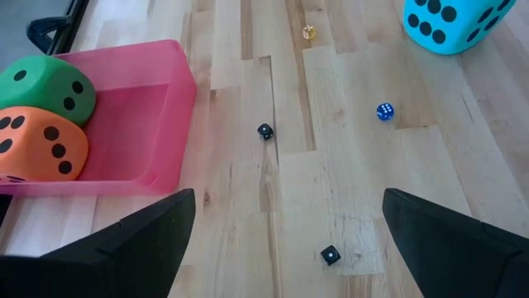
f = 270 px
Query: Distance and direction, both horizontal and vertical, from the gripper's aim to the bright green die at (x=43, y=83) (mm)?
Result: left by 282, up by 24
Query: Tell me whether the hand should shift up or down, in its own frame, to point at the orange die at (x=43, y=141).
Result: down
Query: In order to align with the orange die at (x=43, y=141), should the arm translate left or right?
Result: left
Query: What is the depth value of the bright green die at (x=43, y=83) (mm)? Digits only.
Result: 321
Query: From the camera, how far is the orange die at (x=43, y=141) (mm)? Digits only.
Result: 297
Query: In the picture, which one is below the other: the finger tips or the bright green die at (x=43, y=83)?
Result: the finger tips
